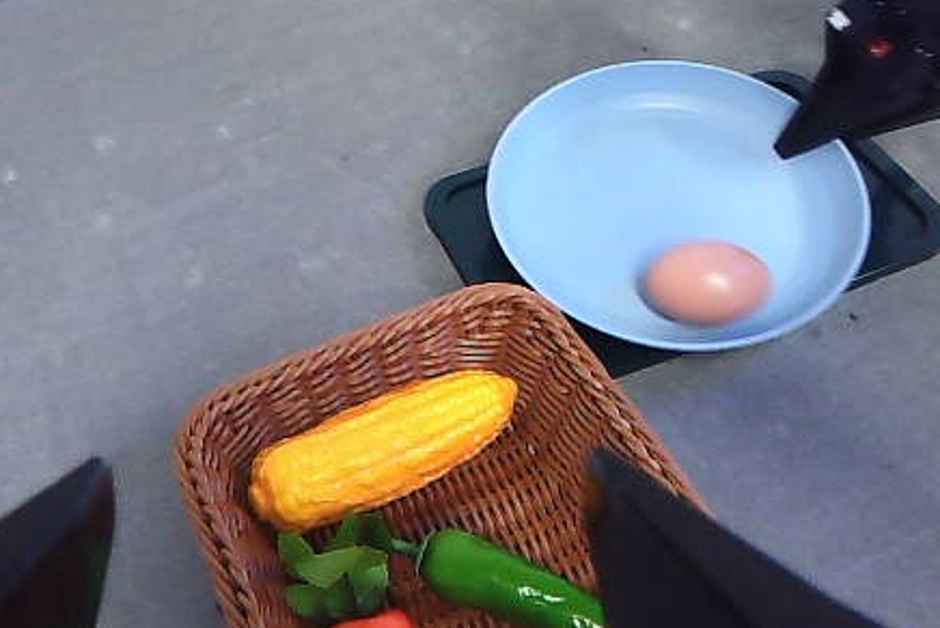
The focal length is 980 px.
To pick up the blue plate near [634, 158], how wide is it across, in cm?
21
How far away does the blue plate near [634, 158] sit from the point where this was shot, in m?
0.63
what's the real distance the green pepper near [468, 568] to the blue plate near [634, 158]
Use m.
0.31
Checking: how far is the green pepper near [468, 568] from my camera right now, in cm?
42
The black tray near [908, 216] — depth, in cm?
58
